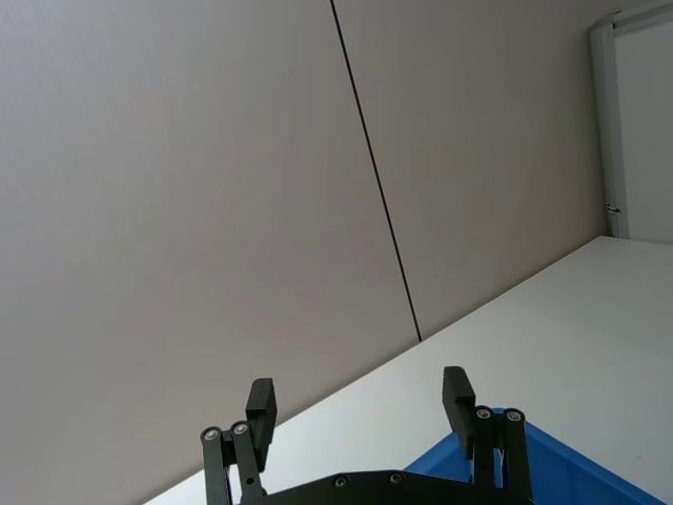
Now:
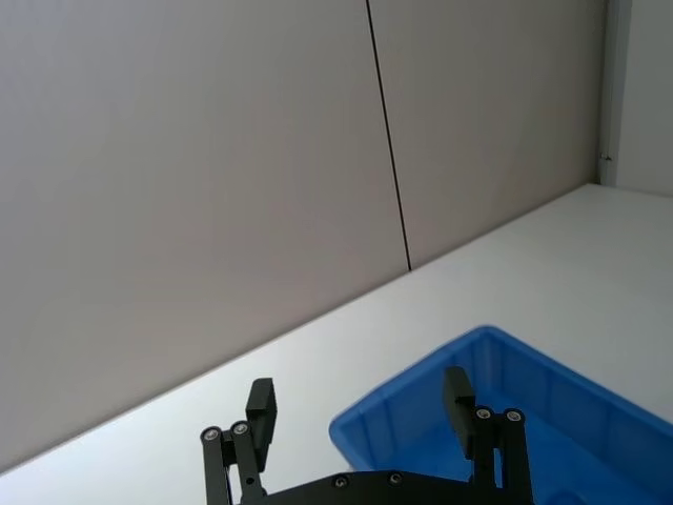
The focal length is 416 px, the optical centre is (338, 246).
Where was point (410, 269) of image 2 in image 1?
[420, 339]
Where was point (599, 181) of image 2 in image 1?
[611, 233]
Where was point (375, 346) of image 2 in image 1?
[384, 428]
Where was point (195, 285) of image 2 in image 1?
[196, 370]
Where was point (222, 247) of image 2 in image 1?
[222, 330]
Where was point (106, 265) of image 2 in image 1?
[106, 356]
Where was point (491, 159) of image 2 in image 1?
[494, 220]
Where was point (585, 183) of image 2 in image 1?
[597, 236]
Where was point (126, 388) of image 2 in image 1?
[126, 484]
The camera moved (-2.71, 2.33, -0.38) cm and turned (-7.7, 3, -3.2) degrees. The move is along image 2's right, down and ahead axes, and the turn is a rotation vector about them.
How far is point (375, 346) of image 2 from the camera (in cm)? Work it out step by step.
Match in image 1: (384, 428)
Lens distortion: small
Without the rotation = (384, 428) rotated by (7.7, -3, 3.2) degrees = (352, 366)
Shift in x = 352 − 375 = -23 px
Pixels from centre = 352 − 338 = 14 px
Depth = (focal length × move right − pixels from centre × move ahead) / shift = (416 × (-2.71) − 14 × (-0.38)) / (-23) = (-1127.36 − (-5.32)) / (-23) = -1122.04 / (-23) = 48.8 cm
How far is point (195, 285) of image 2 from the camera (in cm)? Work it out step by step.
Match in image 1: (196, 370)
Lens distortion: small
Without the rotation = (196, 370) rotated by (7.7, -3, 3.2) degrees = (171, 304)
Shift in x = 171 − 195 = -24 px
Pixels from centre = 171 − 338 = -167 px
Depth = (focal length × move right − pixels from centre × move ahead) / shift = (416 × (-2.71) − (-167) × (-0.38)) / (-24) = (-1127.36 − 63.46) / (-24) = -1190.82 / (-24) = 49.6 cm
